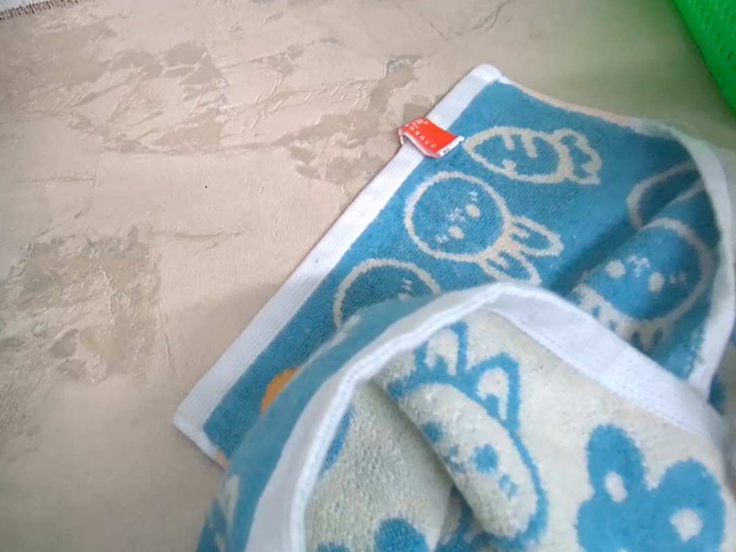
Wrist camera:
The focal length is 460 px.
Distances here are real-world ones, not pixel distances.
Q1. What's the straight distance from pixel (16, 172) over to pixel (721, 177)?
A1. Measured point to point, pixel (16, 172) and pixel (721, 177) are 344 millimeters apart.

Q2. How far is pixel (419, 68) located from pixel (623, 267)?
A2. The distance from pixel (419, 68) to pixel (623, 267) is 163 millimeters.

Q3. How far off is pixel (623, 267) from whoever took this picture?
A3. From the look of it, pixel (623, 267) is 214 millimeters from the camera.

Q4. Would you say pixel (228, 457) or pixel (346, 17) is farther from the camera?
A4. Between pixel (228, 457) and pixel (346, 17), the one lying at greater depth is pixel (346, 17).

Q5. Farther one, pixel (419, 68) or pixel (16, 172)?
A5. Between pixel (419, 68) and pixel (16, 172), the one lying at greater depth is pixel (419, 68).

